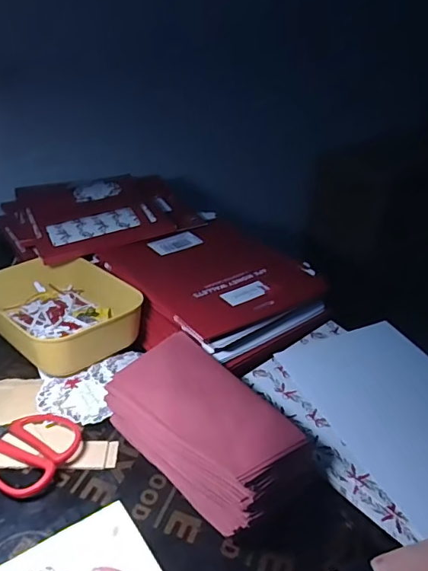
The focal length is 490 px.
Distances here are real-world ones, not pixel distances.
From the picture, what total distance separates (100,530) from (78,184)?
21.56 inches

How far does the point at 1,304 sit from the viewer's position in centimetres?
62.2

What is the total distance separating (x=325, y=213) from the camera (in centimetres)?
104.3

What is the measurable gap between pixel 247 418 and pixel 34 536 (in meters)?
0.199

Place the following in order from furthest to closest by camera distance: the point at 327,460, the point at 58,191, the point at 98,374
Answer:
the point at 58,191 > the point at 98,374 > the point at 327,460

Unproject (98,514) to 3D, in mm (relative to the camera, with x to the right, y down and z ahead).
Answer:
(-98, 195, 412)

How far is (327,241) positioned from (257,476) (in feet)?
2.563

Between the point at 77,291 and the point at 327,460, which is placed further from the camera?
the point at 77,291

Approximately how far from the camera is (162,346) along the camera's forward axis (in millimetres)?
509

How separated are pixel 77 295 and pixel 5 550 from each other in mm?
333

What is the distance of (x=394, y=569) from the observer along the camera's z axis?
28.6cm

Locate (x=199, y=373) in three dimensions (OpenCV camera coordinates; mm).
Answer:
(-15, 86, 475)

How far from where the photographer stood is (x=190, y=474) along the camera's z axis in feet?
1.327

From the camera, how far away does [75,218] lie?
700mm

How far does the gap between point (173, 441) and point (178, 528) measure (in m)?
0.073

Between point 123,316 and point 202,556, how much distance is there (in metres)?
0.258

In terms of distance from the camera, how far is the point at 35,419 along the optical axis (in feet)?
1.565

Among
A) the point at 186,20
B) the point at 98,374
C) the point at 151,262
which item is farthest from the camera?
the point at 186,20

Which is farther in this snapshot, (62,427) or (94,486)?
(62,427)

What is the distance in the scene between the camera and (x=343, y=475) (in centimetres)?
44.3

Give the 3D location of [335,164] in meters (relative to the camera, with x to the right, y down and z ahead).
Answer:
(0.246, -0.246, 0.993)

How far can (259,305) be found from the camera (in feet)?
1.848
